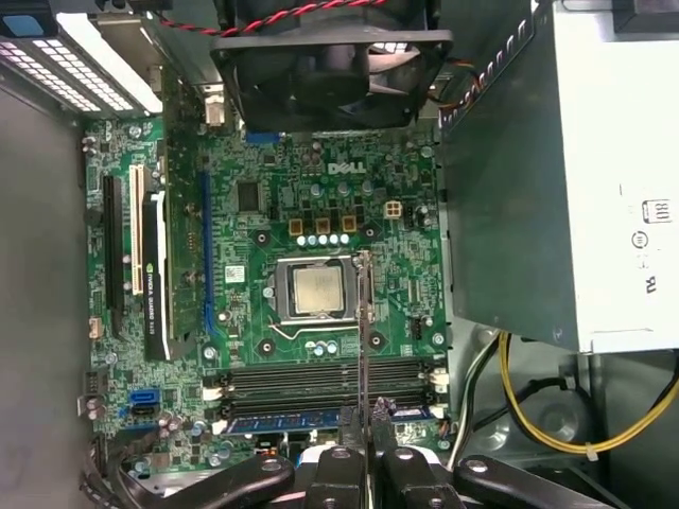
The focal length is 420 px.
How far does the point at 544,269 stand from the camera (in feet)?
0.577

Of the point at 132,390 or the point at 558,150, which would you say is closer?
the point at 558,150

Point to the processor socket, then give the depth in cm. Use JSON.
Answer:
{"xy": [316, 290], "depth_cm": 28.6}

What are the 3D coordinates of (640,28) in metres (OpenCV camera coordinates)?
(0.114, -0.088, 0.158)

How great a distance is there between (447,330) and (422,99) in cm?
16.3

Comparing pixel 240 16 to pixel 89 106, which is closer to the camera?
pixel 240 16

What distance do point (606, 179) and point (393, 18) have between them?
100 mm

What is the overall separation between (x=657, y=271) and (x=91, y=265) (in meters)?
0.316

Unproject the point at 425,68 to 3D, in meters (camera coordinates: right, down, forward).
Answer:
(0.039, -0.086, 0.187)

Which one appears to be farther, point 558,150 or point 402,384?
point 402,384

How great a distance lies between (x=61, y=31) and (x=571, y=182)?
22.9cm

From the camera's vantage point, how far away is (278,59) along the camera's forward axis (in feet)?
0.596

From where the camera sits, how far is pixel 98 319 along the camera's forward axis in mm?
280

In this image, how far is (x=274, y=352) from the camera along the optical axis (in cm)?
28.8

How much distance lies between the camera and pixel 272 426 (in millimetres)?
266

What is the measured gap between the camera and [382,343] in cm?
29.2

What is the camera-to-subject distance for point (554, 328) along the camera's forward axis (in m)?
0.170

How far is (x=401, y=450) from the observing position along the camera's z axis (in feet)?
0.373
